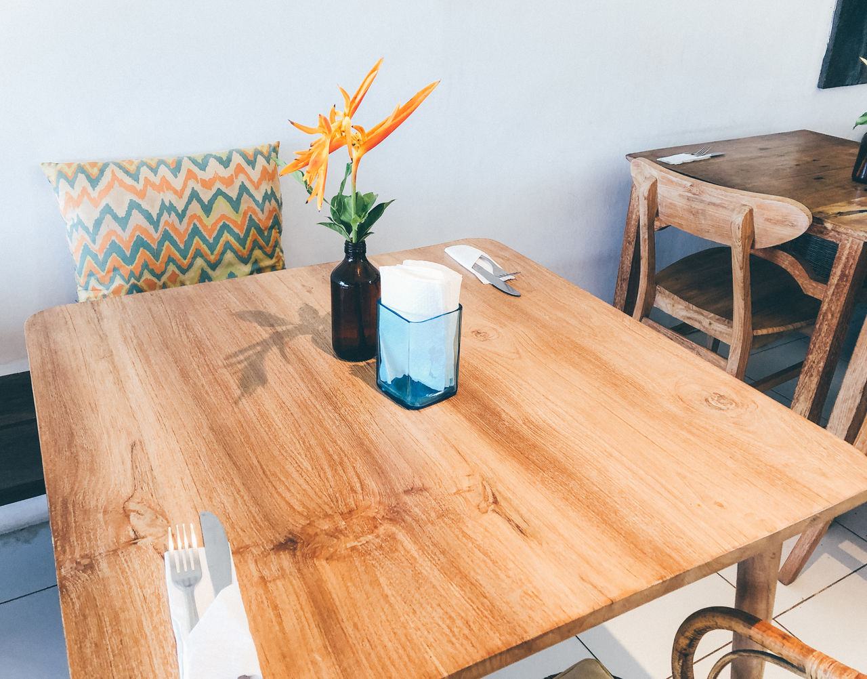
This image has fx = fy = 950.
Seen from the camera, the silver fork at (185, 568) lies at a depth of 0.822 m.
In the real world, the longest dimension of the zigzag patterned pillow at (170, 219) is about 0.344 m.
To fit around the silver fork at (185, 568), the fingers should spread 0.027 m.
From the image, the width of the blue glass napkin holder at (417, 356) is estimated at 0.088 m.
